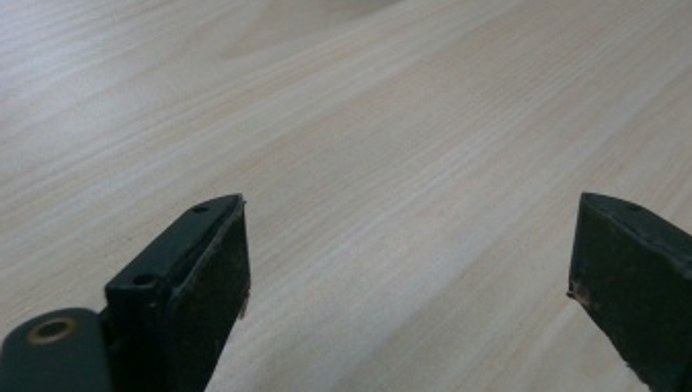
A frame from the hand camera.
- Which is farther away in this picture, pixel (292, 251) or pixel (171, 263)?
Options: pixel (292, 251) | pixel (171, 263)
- pixel (292, 251)
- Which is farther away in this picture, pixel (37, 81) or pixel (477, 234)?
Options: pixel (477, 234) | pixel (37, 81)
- pixel (37, 81)
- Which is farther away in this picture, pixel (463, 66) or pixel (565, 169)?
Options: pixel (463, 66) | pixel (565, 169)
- pixel (463, 66)
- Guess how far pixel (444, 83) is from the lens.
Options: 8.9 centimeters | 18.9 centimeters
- 18.9 centimeters
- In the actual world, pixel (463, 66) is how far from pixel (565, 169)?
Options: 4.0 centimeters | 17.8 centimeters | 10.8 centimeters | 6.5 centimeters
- 6.5 centimeters
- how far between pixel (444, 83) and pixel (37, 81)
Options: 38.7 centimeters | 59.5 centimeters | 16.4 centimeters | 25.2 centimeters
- 16.4 centimeters
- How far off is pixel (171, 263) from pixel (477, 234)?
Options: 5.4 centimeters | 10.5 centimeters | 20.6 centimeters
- 10.5 centimeters
